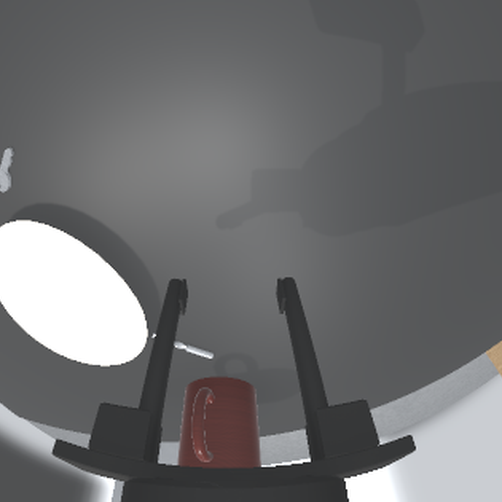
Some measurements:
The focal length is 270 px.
L/R of the plate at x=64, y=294 w.r.t. gripper: left
the mug separation from fingertips (inches): 7
the key sideways correction (inches): left 7
